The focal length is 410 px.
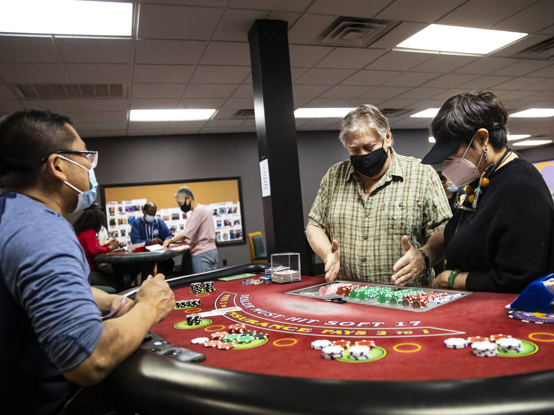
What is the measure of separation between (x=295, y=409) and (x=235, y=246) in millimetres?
7749

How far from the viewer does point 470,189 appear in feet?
5.56

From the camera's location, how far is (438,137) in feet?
5.61

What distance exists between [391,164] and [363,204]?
0.27m

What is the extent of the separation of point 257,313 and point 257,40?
2.93 m

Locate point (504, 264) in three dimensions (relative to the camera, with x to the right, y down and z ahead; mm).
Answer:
(798, 200, 1447)

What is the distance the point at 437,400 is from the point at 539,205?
978mm

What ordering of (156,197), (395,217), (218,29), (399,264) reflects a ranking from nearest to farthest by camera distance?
1. (399,264)
2. (395,217)
3. (218,29)
4. (156,197)

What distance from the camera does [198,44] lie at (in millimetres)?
3990

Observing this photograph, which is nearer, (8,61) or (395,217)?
(395,217)

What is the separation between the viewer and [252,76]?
3942mm

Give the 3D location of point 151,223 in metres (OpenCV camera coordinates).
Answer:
(-1.99, 0.25, 6.40)

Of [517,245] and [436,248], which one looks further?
[436,248]

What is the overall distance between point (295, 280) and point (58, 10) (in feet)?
9.35

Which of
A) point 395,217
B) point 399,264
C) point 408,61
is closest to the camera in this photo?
point 399,264

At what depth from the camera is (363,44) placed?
437 centimetres

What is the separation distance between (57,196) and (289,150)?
2.81 m

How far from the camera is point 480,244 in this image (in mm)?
1545

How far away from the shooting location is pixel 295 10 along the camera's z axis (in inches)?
139

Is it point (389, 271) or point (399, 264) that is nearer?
point (399, 264)

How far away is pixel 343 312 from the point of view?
143 centimetres

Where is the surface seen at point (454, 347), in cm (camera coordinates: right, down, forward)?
(43, 34, 100)

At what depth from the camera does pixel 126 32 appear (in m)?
3.61
